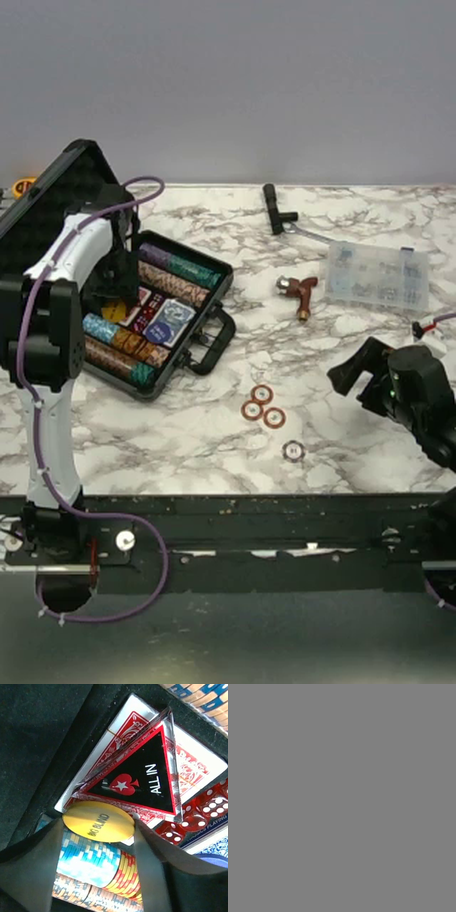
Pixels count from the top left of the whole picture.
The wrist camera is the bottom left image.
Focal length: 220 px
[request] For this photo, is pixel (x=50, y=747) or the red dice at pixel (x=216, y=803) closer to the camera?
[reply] Pixel (x=50, y=747), it seems.
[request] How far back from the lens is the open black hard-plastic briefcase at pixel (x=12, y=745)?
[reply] 8.0 cm from the camera.
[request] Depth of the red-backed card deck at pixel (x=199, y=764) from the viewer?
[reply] Its depth is about 11.7 cm.
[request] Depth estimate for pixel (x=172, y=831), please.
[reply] 15.6 cm, roughly.
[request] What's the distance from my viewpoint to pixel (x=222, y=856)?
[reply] 16.0 cm from the camera.
